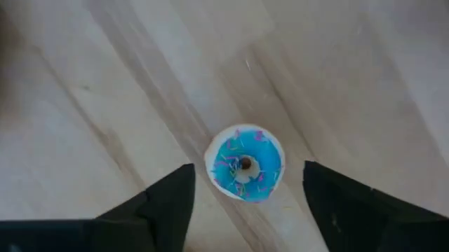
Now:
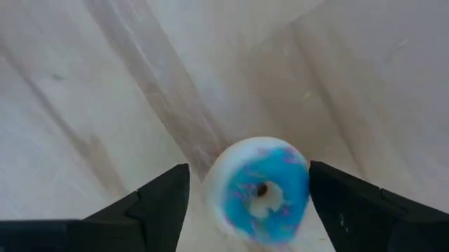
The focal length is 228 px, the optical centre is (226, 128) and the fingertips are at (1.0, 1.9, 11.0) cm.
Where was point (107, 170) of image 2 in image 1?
[121, 156]
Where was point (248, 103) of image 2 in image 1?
[224, 103]
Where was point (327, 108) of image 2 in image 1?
[282, 105]
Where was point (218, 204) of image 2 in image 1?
[211, 171]
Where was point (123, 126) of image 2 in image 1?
[133, 122]
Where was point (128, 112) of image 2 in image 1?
[136, 112]
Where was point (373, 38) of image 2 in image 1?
[312, 55]
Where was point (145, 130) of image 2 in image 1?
[149, 125]
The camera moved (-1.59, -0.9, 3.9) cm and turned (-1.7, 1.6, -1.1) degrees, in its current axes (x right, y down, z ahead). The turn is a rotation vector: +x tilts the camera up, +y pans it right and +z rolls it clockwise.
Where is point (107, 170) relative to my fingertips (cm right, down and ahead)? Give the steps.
Match in image 1: (121, 156)
Lens distortion: small
Corrected for the turn = (121, 156) rotated by (1.7, -1.6, 1.1) degrees = (113, 147)
Parallax in y = 147 − 170 = -23 px
Pixels from centre = 147 − 128 = 19 px
Depth = (focal length × move down − pixels from centre × move ahead) / parallax = (228 × (-0.9) − 19 × 3.9) / (-23) = (-205.2 − 74.1) / (-23) = -279.3 / (-23) = 12.1 cm
Right of the camera = (x − centre x) × depth / focal length = (107 − 226) × 12.1 / 228 = -6.3 cm
Down from the camera = (y − centre y) × depth / focal length = (170 − 128) × 12.1 / 228 = 2.2 cm
Offset = (right, down, depth) − fingertips = (-6.3, 2.2, 12.1) − (1.0, 1.9, 11.0) = (-7.3, 0.3, 1.1) cm
Would closing now pinch that exact spot? no
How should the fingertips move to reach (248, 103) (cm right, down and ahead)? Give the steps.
Match in image 1: (224, 103)
Lens distortion: small
Corrected for the turn = (224, 103) rotated by (1.7, -1.6, 1.1) degrees = (218, 96)
Parallax in x = 218 − 248 = -30 px
Pixels from centre = 218 − 226 = -8 px
Depth = (focal length × move right − pixels from centre × move ahead) / parallax = (228 × (-1.59) − (-8) × 3.9) / (-30) = (-362.52 − (-31.2)) / (-30) = -331.32 / (-30) = 11.0 cm
Right of the camera = (x − centre x) × depth / focal length = (248 − 226) × 11.0 / 228 = 1.1 cm
Down from the camera = (y − centre y) × depth / focal length = (103 − 128) × 11.0 / 228 = -1.2 cm
Offset = (right, down, depth) − fingertips = (1.1, -1.2, 11.0) − (1.0, 1.9, 11.0) = (0.1, -3.1, 0.0) cm
Would closing now pinch that exact spot? no
